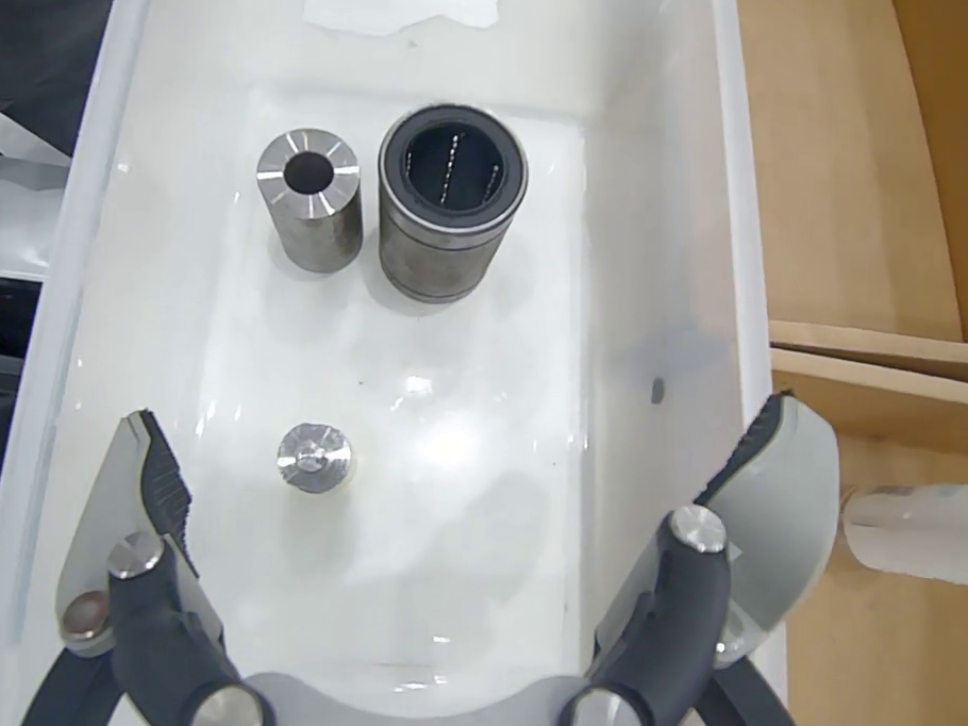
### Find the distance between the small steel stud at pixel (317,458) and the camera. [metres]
0.175 m.

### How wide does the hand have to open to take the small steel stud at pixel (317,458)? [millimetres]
25 mm.

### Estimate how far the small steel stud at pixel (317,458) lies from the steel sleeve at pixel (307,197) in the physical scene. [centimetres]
9.5 cm.

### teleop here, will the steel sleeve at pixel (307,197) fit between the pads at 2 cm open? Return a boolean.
False

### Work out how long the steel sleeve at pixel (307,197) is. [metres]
0.057 m.

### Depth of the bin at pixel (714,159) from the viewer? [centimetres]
16.0 cm.

